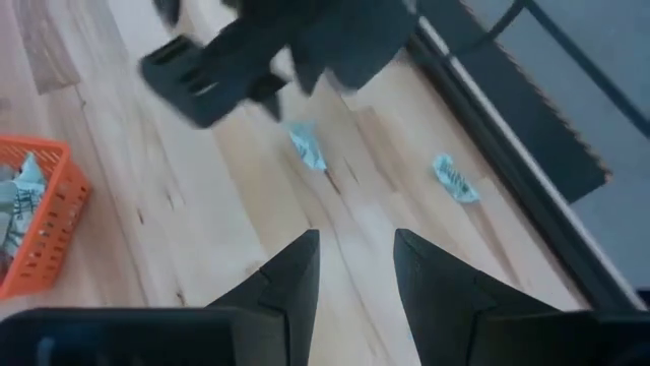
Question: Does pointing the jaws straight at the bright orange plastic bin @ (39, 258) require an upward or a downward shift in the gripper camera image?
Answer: Down

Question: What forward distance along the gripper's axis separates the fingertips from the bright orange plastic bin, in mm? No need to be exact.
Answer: 97 millimeters

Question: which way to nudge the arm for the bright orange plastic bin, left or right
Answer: Left

